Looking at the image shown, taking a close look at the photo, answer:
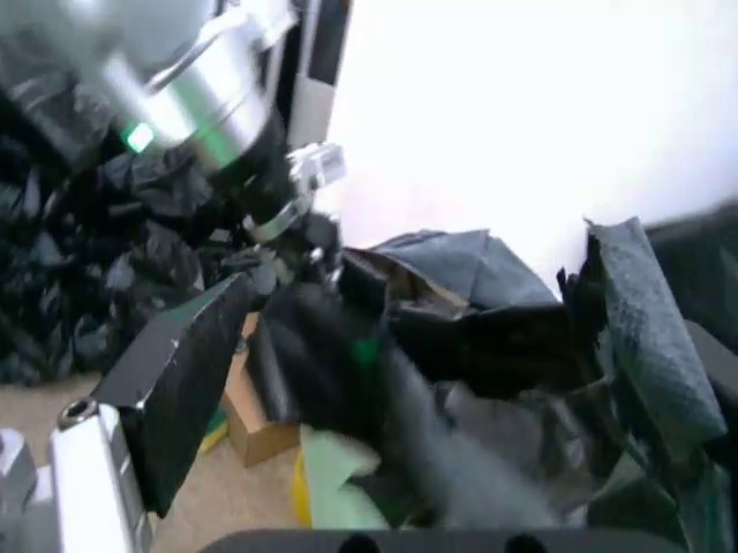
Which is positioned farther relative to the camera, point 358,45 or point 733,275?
point 358,45

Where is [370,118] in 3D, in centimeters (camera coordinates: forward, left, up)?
(77.0, -1.1, 24.7)

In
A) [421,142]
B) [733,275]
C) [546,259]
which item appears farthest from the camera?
[421,142]

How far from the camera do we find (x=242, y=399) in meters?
0.698

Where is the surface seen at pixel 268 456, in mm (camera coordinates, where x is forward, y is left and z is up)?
(692, 182, -252)

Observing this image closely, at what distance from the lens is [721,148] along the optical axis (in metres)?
0.385

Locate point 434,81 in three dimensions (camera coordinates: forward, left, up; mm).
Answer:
(649, -120, 257)

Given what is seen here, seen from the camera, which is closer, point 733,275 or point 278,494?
point 733,275

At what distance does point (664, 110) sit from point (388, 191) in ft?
1.431

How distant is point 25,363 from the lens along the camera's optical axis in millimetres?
618

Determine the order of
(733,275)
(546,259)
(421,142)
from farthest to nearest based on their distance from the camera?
(421,142), (546,259), (733,275)

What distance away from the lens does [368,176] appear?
77.7cm

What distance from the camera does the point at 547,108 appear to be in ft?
1.675

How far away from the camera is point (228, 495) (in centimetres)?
61.2

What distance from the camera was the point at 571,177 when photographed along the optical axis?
491 millimetres

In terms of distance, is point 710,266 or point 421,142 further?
point 421,142

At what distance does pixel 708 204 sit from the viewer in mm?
396

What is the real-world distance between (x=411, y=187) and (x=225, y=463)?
1.648 ft

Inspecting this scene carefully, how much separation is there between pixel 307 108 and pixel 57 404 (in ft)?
2.882

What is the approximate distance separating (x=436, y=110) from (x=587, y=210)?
28.0 centimetres

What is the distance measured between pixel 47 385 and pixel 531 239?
32.24 inches

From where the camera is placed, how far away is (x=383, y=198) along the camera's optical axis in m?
0.747

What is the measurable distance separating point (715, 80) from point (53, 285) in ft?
3.414
